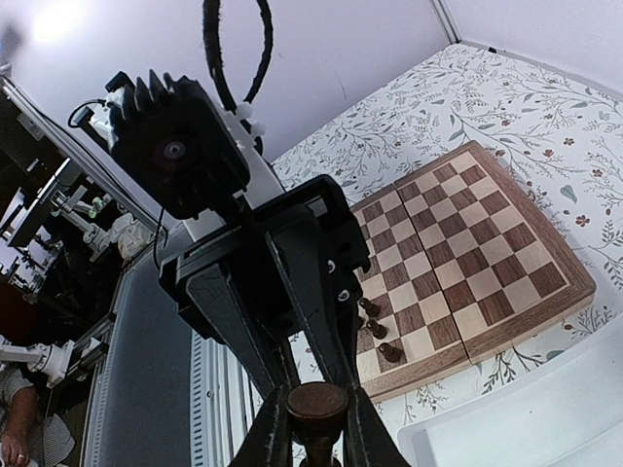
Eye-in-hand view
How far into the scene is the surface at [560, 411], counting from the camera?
~203 millimeters

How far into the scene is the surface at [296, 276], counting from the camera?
~125 millimeters

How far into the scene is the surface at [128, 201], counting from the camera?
~857 millimeters

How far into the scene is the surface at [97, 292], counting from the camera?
~2698 millimeters

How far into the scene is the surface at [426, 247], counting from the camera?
~377 millimeters

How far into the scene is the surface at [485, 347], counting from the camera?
~264 millimeters

